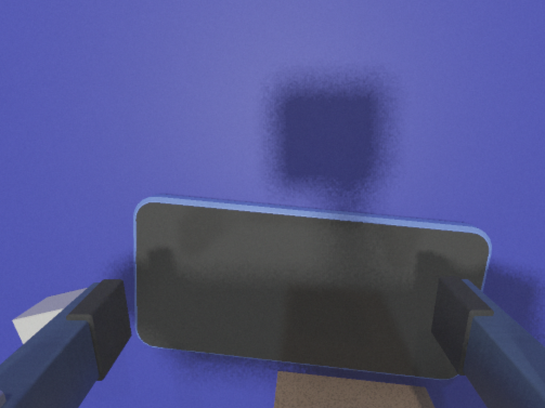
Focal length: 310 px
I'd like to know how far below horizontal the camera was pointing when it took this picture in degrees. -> 75
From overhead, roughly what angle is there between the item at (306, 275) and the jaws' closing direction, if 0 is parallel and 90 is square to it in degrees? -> 5
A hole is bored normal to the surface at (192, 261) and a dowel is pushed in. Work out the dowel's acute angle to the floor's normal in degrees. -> 0
